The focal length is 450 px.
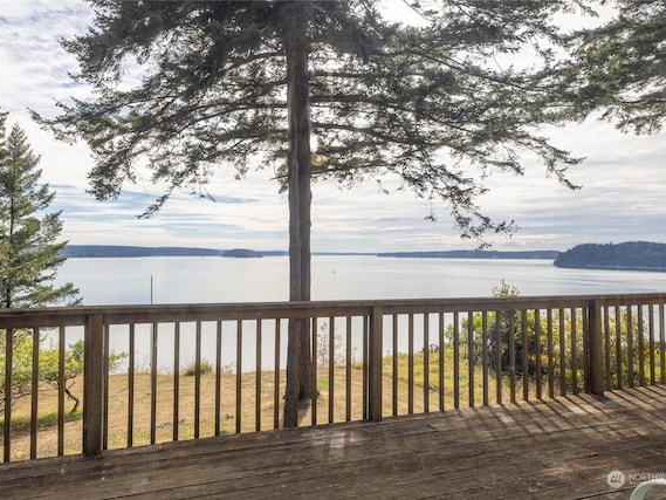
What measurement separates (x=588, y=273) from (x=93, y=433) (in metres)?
38.9

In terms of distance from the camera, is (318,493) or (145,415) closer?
(318,493)

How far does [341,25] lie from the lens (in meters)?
4.88

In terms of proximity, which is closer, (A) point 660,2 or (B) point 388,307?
(B) point 388,307

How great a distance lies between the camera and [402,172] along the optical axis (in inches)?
275

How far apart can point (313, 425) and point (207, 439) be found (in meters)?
0.75

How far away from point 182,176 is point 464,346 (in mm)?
6891

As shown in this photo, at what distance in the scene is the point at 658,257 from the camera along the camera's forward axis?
20.9m

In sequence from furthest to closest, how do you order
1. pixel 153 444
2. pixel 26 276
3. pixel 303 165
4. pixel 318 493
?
pixel 26 276 → pixel 303 165 → pixel 153 444 → pixel 318 493

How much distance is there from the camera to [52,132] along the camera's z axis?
6.23 metres

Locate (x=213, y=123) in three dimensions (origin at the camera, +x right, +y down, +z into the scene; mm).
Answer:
(-1821, -1924, 6831)

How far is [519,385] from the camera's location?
8.48 m

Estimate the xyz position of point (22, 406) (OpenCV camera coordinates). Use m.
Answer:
(-8.38, 4.24, 11.96)

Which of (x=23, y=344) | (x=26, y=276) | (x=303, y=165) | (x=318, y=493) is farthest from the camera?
(x=26, y=276)

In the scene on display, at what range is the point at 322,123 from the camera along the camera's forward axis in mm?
6963

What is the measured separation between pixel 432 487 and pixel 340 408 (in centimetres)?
491

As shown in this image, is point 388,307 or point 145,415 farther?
point 145,415

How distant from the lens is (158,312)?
286 cm

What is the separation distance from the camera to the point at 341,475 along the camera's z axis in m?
2.47

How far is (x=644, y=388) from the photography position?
446cm

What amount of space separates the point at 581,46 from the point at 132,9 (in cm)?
626

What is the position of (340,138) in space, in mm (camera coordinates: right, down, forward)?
(114, -1884, 7667)

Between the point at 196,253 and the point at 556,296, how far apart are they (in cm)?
3139
